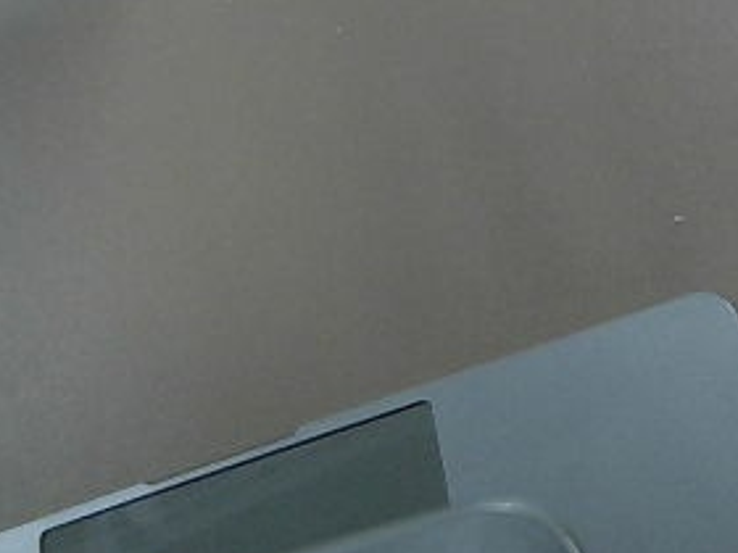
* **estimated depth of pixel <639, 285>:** 31 cm.
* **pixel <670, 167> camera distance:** 31 cm.
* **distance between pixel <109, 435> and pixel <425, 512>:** 12 cm.
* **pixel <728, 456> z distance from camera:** 28 cm.
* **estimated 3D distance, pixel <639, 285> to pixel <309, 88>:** 13 cm.
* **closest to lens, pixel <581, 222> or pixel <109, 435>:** Pixel <581, 222>.
